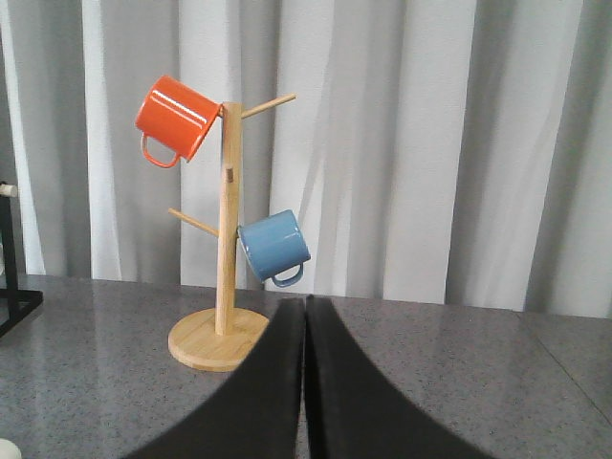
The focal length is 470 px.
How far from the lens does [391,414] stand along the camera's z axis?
6.7cm

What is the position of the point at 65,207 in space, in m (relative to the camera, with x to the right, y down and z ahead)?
(-0.366, -0.018, 0.733)

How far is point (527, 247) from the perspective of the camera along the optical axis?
70.0 cm

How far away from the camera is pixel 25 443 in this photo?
41.0 cm

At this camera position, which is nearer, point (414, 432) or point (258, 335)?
point (414, 432)

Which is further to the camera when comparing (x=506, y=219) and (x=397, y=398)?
(x=506, y=219)

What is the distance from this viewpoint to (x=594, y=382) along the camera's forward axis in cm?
56.1

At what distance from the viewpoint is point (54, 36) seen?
66.3cm

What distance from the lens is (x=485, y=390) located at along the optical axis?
531 millimetres

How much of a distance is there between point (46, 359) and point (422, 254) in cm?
50.8

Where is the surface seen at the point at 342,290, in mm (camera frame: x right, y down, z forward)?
(62, 112, 736)

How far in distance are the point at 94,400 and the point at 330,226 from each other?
0.379 meters

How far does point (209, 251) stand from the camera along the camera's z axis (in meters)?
0.723

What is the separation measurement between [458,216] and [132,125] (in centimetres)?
49.7

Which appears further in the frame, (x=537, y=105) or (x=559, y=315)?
(x=559, y=315)

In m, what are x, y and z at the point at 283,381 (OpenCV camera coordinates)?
(-0.003, 0.026, 0.076)

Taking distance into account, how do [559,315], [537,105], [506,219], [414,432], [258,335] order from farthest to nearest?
[559,315] → [506,219] → [537,105] → [258,335] → [414,432]

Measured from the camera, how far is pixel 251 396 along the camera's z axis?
0.233 feet

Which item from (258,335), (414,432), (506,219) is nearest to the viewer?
(414,432)

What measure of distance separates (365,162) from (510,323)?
1.029 ft

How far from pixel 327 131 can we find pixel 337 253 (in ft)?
0.617

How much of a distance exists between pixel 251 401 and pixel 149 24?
689 millimetres

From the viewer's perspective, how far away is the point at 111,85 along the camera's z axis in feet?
2.117
